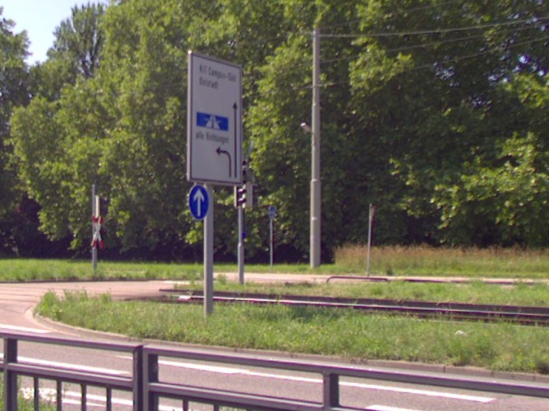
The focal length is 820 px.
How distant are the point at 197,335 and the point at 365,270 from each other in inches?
935

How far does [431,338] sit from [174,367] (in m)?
3.54

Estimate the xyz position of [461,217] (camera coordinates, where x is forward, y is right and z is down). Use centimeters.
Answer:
(4047, 824, 55)

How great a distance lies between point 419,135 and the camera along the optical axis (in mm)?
43750

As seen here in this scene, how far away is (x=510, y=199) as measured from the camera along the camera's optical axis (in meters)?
40.3

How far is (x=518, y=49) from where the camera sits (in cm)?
4598

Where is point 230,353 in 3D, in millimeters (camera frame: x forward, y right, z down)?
(12288, -668, 2135)

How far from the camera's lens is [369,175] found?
149 feet

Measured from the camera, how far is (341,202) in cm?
4480

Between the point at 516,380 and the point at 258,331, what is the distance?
371 centimetres

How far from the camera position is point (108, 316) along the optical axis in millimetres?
14563

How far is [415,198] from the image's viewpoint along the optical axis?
42.7 m

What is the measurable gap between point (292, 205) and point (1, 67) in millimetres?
37159

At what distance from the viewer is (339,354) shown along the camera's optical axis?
11.6 m

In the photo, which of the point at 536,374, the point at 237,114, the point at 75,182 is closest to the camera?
the point at 536,374

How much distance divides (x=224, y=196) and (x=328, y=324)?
33.1 metres

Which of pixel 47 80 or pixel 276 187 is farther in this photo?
pixel 47 80

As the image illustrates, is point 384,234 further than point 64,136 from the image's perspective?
No

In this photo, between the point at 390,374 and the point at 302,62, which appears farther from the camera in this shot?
the point at 302,62

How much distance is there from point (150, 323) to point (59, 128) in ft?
134

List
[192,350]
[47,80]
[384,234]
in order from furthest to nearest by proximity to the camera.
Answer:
[47,80] > [384,234] > [192,350]

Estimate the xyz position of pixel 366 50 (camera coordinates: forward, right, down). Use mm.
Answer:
(42468, 4268, -7379)

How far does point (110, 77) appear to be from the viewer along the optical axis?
56.8 metres
